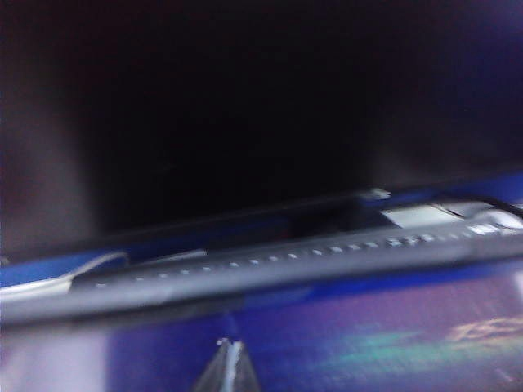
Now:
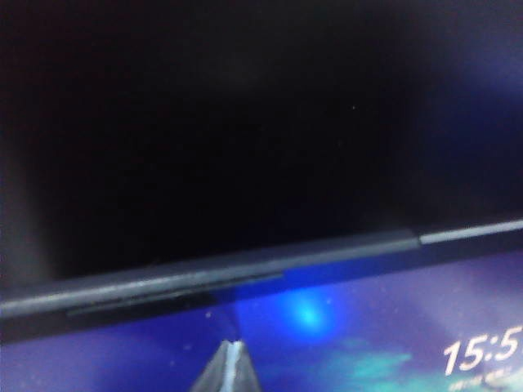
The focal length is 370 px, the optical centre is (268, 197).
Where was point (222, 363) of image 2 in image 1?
on the gripper
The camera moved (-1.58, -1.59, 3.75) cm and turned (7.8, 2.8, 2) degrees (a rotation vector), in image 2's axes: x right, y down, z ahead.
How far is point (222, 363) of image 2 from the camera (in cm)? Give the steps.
Match in image 1: it moves with the camera, so can't triangulate
Estimated depth: about 8.5 cm
